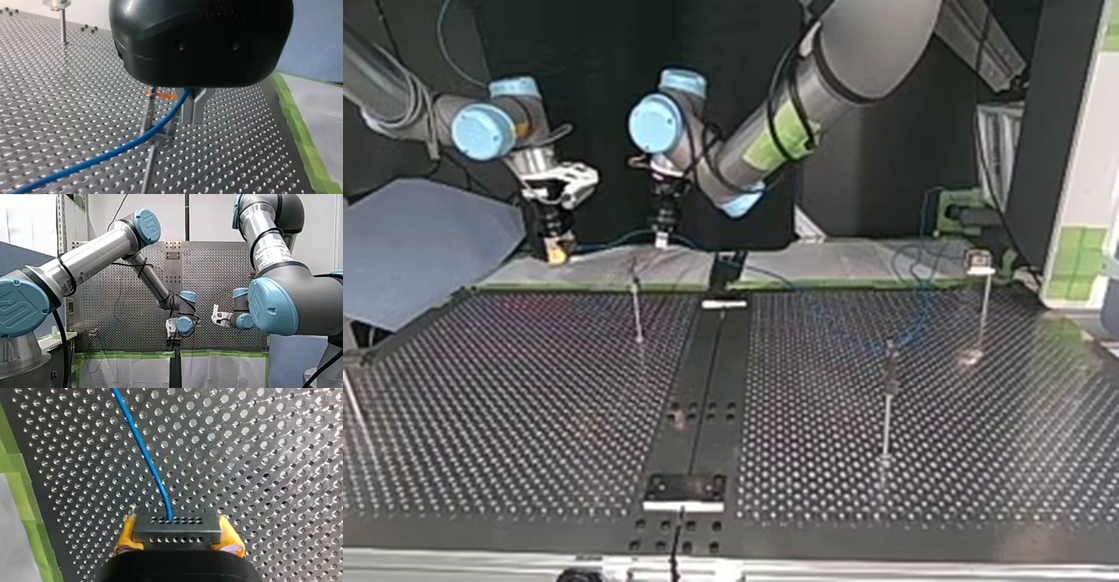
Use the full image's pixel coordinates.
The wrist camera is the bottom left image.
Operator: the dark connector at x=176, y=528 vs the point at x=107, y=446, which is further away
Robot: point at x=107, y=446
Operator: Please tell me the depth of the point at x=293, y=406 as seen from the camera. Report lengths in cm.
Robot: 27.4
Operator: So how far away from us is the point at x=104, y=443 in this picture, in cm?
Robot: 32.7
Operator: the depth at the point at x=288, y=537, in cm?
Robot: 33.1
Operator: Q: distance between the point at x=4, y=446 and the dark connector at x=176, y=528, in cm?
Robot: 35.6
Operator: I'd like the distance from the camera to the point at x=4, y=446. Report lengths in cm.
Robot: 35.6
